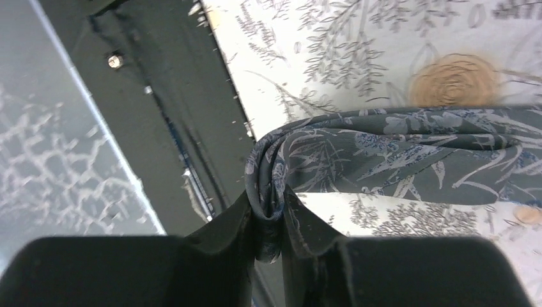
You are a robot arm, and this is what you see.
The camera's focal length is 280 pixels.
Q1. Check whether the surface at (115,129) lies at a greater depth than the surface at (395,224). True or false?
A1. True.

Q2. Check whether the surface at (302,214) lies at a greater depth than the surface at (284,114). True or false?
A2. False.

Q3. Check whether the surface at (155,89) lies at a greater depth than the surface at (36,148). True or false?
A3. False.

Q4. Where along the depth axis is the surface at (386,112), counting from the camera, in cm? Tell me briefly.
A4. The camera is 14.8 cm from the surface at (386,112).

